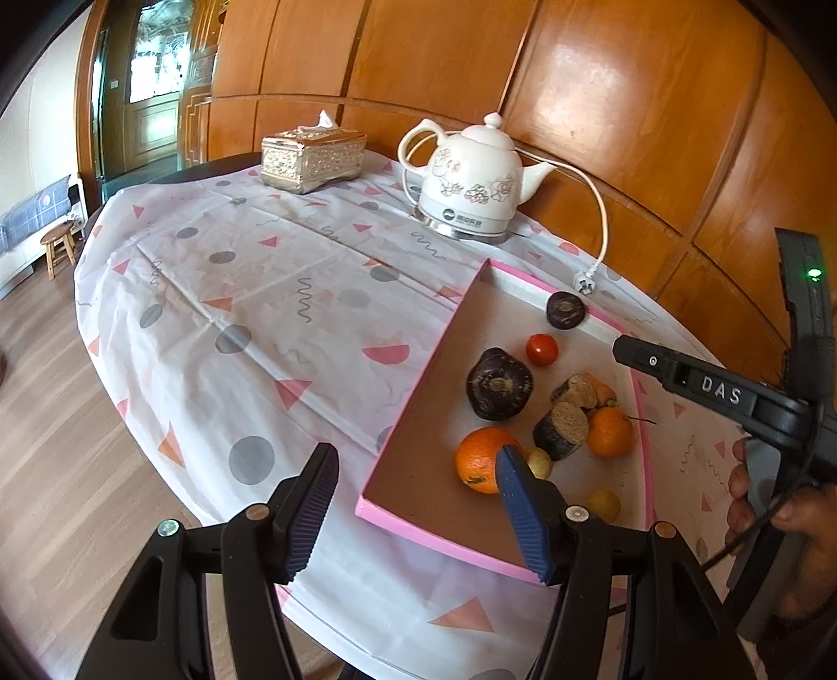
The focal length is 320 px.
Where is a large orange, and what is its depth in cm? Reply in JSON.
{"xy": [479, 461], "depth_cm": 16.2}
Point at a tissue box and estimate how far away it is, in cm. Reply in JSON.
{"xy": [313, 156], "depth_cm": 41.7}
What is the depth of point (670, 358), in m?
0.124
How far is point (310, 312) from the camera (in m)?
0.260
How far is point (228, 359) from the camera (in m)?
0.205
